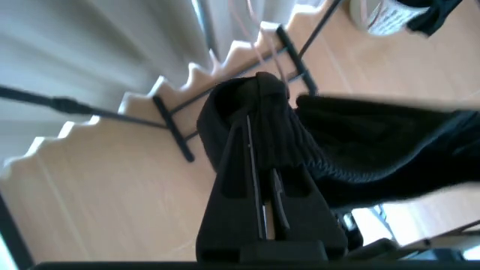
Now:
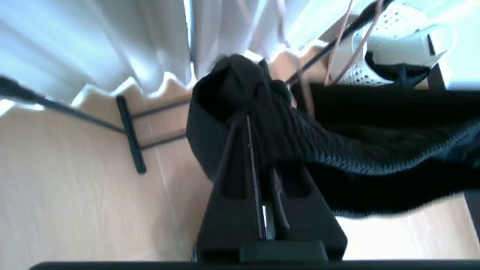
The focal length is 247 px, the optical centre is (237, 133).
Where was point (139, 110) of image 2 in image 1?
[175, 105]
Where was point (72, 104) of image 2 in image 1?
[119, 111]
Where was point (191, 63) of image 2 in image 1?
[210, 50]
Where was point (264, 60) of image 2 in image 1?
[281, 26]
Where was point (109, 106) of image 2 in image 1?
[149, 106]
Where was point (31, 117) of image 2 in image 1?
[90, 130]
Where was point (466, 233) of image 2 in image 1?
out of view
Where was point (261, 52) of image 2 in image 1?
[276, 20]
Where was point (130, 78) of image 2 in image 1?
[160, 77]
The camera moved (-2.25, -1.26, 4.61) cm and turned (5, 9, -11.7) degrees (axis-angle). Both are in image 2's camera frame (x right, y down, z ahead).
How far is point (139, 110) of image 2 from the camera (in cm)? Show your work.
In image 1: (175, 105)
Lens distortion: small
Without the rotation = (175, 105) rotated by (-5, -9, 11.7) degrees = (138, 109)
Disparity in x = 138 - 139 = -1 px, too small to triangulate
Estimated depth ~ 122.8 cm
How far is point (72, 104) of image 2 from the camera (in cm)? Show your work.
In image 1: (119, 111)
Lens distortion: small
Without the rotation = (119, 111) rotated by (-5, -9, 11.7) degrees = (74, 102)
Disparity in x = 74 - 72 = 2 px, too small to triangulate
Estimated depth ~ 119.3 cm
